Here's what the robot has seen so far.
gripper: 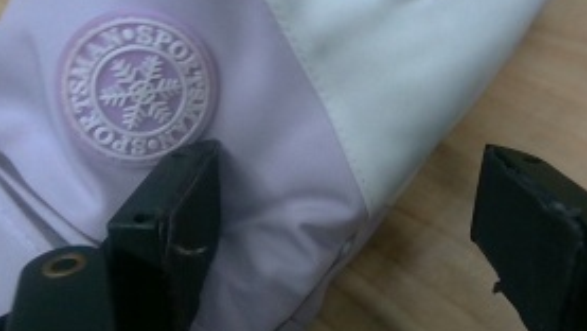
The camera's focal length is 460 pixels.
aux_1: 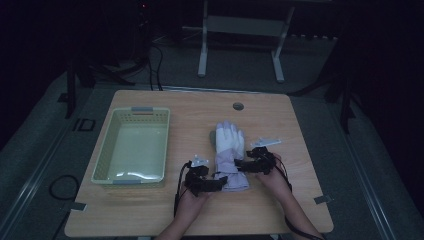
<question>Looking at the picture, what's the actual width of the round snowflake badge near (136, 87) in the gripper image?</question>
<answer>About 1.2 inches</answer>
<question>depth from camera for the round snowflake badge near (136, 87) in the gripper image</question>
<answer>About 3.4 inches</answer>
